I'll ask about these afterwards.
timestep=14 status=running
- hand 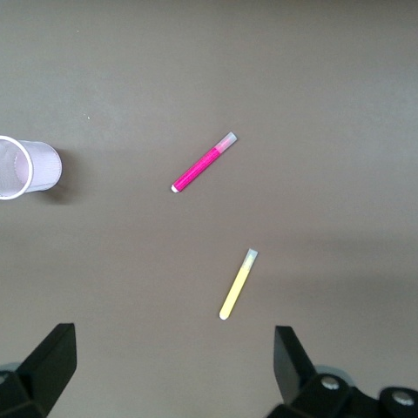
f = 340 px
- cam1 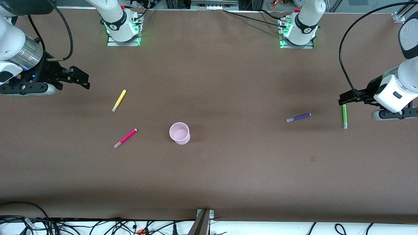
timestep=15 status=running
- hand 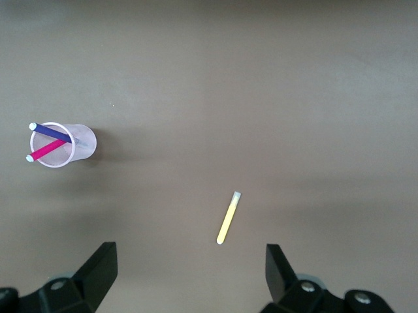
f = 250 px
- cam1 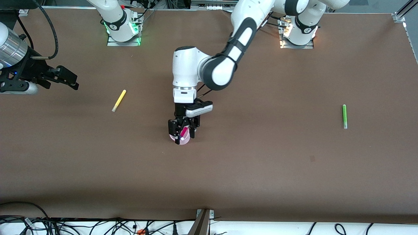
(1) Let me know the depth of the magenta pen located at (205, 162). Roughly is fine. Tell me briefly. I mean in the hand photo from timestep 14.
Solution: Close to 55 cm.
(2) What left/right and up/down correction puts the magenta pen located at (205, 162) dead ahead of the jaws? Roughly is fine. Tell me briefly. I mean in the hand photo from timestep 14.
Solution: About 2 cm to the right and 9 cm up.
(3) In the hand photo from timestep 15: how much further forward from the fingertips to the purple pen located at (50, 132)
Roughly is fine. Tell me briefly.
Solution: About 32 cm along the axis.
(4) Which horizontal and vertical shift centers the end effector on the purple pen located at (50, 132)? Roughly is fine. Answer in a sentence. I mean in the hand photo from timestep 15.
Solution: Shift 29 cm to the left and 7 cm up.
